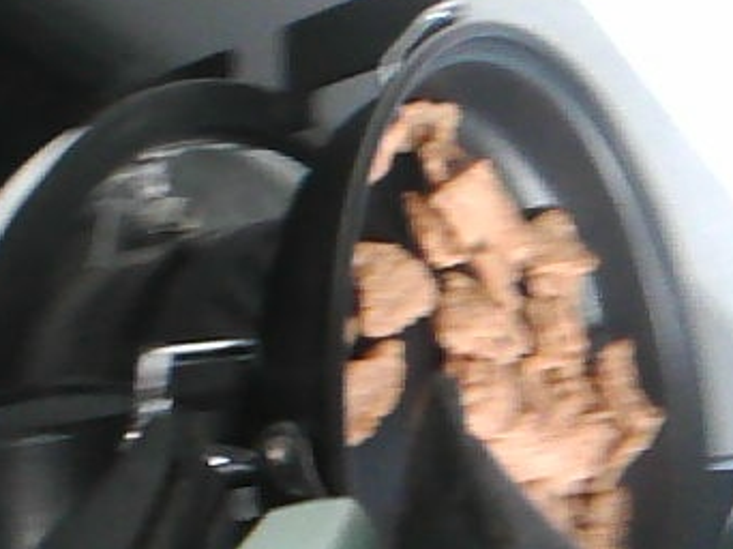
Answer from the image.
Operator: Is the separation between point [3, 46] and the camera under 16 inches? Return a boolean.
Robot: True
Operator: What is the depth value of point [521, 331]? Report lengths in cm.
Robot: Estimated at 25.1 centimeters.
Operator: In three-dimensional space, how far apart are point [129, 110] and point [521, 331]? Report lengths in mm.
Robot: It's about 105 millimeters.
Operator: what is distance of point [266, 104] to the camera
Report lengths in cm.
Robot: About 27.0 centimeters.
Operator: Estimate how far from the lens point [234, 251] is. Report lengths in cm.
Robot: Looks like 21.0 centimeters.
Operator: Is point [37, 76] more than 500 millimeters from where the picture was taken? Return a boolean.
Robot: False
